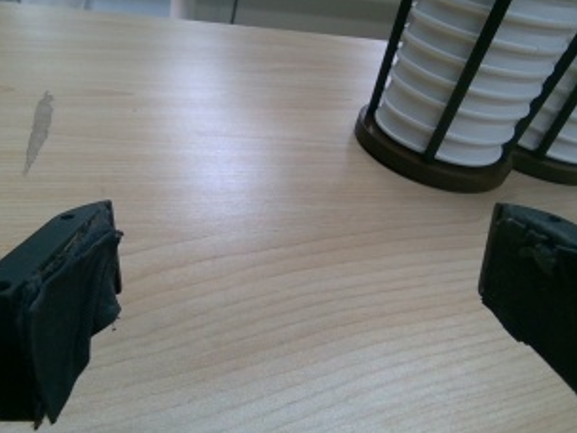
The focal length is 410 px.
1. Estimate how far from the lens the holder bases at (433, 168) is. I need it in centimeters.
Depth: 25.5 centimeters.
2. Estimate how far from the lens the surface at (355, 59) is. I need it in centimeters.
Depth: 44.6 centimeters.
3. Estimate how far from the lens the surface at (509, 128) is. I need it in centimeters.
Depth: 25.8 centimeters.
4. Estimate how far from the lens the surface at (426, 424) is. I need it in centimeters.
Depth: 13.7 centimeters.
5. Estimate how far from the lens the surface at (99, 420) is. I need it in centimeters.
Depth: 11.4 centimeters.
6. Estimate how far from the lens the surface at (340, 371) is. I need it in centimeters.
Depth: 14.5 centimeters.
